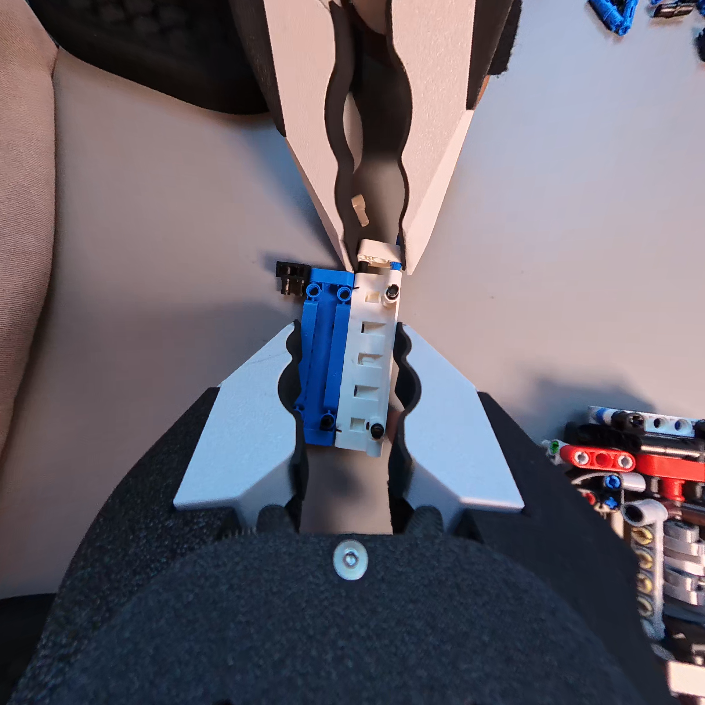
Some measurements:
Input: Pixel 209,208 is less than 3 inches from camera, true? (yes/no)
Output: No
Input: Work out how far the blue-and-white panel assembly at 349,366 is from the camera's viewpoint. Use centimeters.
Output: 14.7 centimeters
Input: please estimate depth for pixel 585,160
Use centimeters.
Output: 15.6 centimeters
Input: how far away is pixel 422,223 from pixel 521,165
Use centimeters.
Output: 8.2 centimeters
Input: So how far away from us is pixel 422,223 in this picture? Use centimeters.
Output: 12.6 centimeters
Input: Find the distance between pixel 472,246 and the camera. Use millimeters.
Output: 156 millimeters
